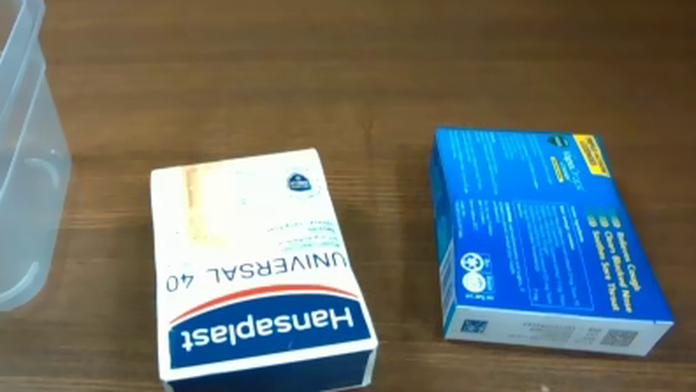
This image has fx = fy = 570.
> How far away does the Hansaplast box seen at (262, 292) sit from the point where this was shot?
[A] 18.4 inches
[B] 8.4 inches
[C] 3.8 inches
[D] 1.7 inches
[B] 8.4 inches
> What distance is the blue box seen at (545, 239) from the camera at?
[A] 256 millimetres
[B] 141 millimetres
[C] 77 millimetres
[A] 256 millimetres
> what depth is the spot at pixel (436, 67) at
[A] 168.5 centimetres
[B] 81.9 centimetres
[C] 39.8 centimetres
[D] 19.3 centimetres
[C] 39.8 centimetres
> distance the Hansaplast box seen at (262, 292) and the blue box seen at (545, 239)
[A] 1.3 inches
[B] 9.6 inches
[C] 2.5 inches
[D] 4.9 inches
[D] 4.9 inches
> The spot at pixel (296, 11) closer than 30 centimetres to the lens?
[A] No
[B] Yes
[A] No
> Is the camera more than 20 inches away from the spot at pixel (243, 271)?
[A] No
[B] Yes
[A] No
